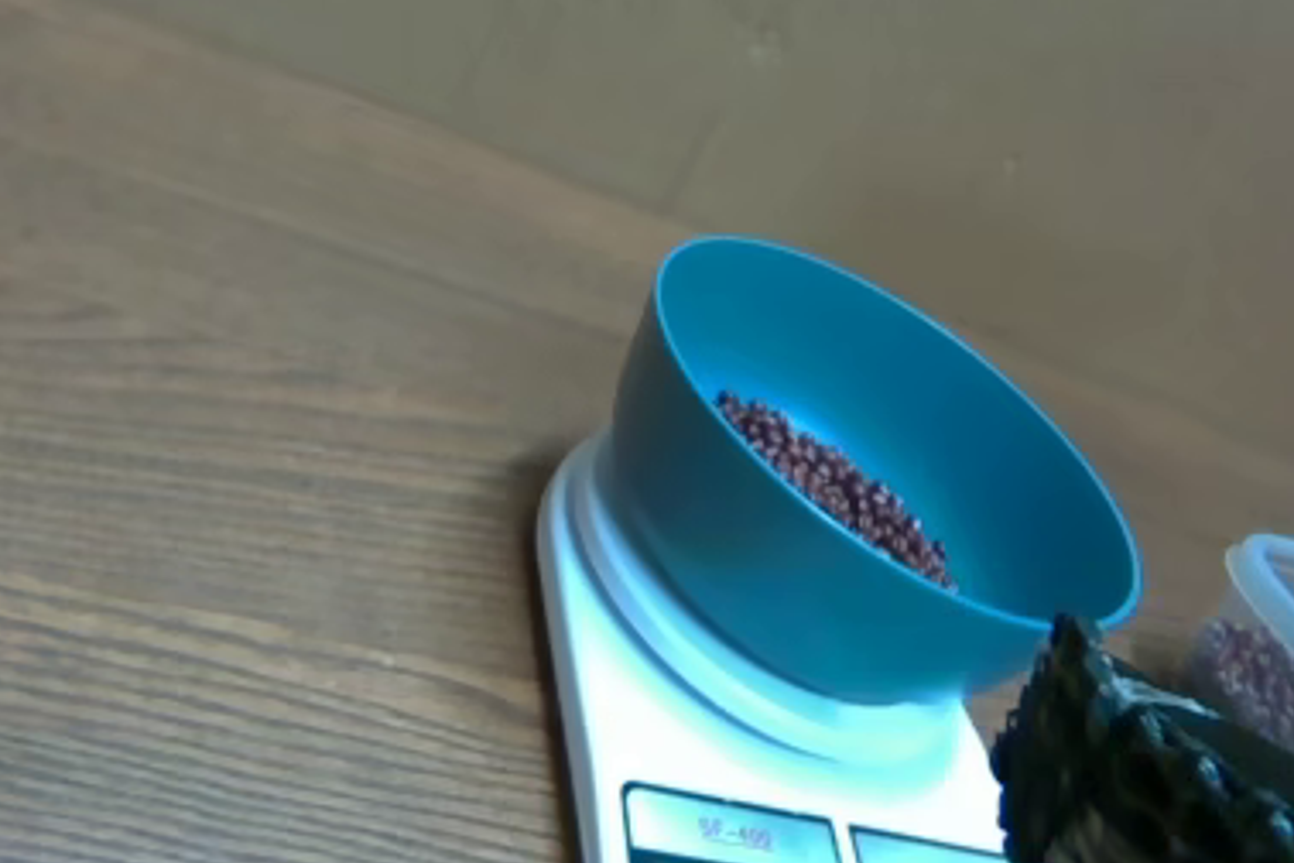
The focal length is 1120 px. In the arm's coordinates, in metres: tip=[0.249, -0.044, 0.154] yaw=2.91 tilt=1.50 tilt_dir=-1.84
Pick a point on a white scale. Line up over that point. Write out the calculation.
White scale: at (775, 803)
Where the gripper would land: below the picture
Error right in the picture ~ 0.152 m
Error up in the picture ~ 0.127 m
Picture right, in the arm's axes = (cos(yaw), sin(yaw)) = (cos(2.91), sin(2.91)) = (-0.973, 0.230)
Picture up, in the arm's axes = (-sin(yaw), cos(yaw)) = (-0.230, -0.973)
Move = error right * picture right + error up * picture up = 0.152 * (-0.973, 0.230) + 0.127 * (-0.230, -0.973) = (-0.177, -0.089) m
New position = tip + move = (0.249, -0.044) + (-0.177, -0.089) = (0.072, -0.133) m
Distance to move = sqrt((-0.177)**2 + (-0.089)**2) = 0.198 m
Lined up before moving (within 0.02 m)? 0.198 >= 0.02, so no
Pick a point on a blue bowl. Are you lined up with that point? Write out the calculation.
Blue bowl: at (768, 330)
Where the gripper would land: below the picture
Error right in the picture ~ 0.149 m
Error up in the picture ~ 0.289 m
Picture right, in the arm's axes = (cos(yaw), sin(yaw)) = (cos(2.91), sin(2.91)) = (-0.973, 0.230)
Picture up, in the arm's axes = (-sin(yaw), cos(yaw)) = (-0.230, -0.973)
Move = error right * picture right + error up * picture up = 0.149 * (-0.973, 0.230) + 0.289 * (-0.230, -0.973) = (-0.211, -0.247) m
New position = tip + move = (0.249, -0.044) + (-0.211, -0.247) = (0.038, -0.291) m
Distance to move = sqrt((-0.211)**2 + (-0.247)**2) = 0.325 m
Lined up (within 0.02 m)? 0.325 >= 0.02, so no
